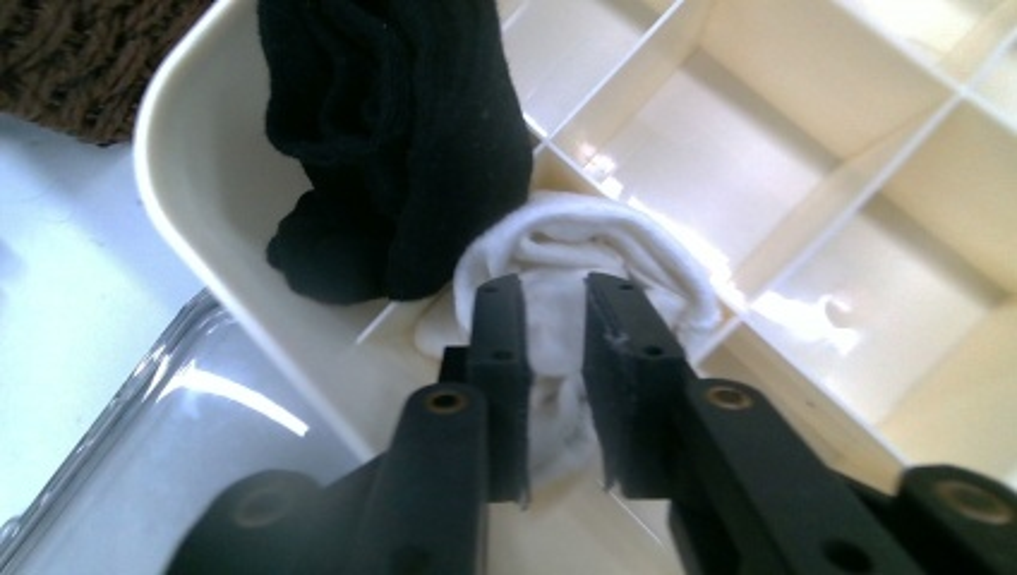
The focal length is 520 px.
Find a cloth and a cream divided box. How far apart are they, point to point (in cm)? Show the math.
Cloth: pixel (394, 113), depth ~ 9.6 cm
Cream divided box: pixel (795, 125), depth ~ 15.4 cm
Offset across the image ~ 10.8 cm
Depth offset = 15.4 - 9.6 = 5.8 cm
Total distance = sqrt(offset across the image**2 + depth offset**2) = sqrt(10.8**2 + 5.8**2) = 12.3 cm
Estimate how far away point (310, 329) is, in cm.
11.0
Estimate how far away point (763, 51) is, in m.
0.140
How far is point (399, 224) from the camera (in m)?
0.104
